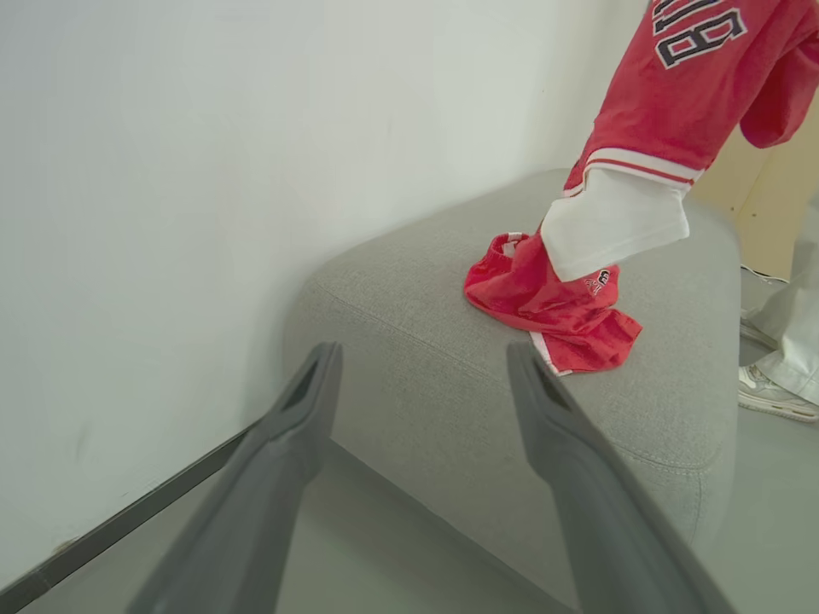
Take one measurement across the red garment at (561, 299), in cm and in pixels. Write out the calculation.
Actual size: about 20.3 cm
Edges: (492, 242), (628, 353)
Size in the image = sqrt((628 - 492)^2 + (353 - 242)^2) = 176 px
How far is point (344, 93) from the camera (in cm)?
54.5
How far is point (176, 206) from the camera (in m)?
0.432
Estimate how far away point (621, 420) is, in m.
0.393
